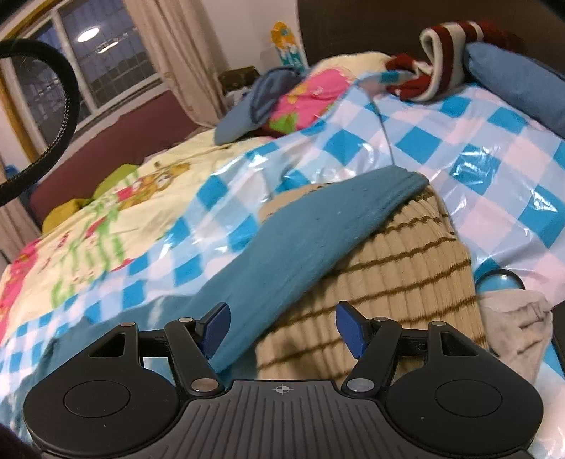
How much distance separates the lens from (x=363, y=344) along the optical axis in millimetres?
85

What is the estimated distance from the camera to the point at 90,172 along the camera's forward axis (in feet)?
5.190

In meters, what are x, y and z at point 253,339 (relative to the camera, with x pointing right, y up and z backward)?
(-0.024, -0.088, -0.200)

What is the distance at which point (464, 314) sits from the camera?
0.130 meters

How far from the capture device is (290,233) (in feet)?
0.766

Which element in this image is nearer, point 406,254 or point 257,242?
point 406,254

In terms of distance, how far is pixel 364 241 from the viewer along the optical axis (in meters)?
0.201

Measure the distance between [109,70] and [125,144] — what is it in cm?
73.8

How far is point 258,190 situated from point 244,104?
0.370m

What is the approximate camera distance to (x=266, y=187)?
16.03 inches

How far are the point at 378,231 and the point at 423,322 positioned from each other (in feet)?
0.267

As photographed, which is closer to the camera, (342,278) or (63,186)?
(342,278)

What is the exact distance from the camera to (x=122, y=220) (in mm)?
510

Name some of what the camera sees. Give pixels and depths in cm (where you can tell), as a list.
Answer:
- grey-white cloth [517,328]
- folded tan striped knit [400,267]: 17.6 cm

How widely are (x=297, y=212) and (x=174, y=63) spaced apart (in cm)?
182.9

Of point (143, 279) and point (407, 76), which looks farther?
point (407, 76)

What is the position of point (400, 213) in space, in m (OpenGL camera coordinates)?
(0.096, 0.014, -0.202)

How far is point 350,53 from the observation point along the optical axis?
84.7 centimetres
